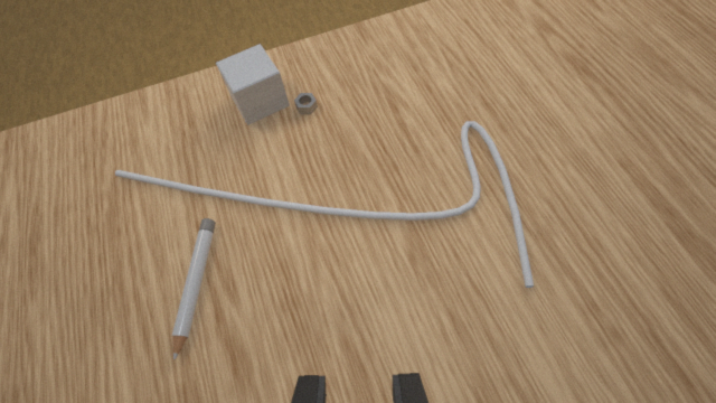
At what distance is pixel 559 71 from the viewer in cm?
42.4

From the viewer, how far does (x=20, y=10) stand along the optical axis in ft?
6.282

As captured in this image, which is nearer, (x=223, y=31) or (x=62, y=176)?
(x=62, y=176)

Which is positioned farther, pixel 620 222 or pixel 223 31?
pixel 223 31

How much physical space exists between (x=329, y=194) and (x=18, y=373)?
0.268 meters

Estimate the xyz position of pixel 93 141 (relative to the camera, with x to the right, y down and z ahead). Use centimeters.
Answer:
(-26.2, -5.9, 41.8)

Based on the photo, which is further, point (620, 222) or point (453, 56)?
point (453, 56)

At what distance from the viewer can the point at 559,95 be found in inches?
16.07

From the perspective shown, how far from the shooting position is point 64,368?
311 millimetres

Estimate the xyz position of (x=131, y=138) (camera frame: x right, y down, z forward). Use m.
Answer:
(-0.223, -0.062, 0.417)

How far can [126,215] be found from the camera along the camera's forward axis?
373mm

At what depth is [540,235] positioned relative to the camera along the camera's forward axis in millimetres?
338

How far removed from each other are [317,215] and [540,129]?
8.66 inches

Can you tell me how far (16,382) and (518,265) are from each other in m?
0.382

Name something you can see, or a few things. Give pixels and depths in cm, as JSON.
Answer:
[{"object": "block", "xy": [254, 84], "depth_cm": 38.1}, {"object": "nut", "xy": [305, 99], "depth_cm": 42.1}, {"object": "marker", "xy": [192, 284], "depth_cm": 32.5}]

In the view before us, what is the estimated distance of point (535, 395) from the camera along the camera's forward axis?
28.1 cm

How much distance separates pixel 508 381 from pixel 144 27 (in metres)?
2.007

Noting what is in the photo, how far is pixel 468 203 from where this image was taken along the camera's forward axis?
0.350m
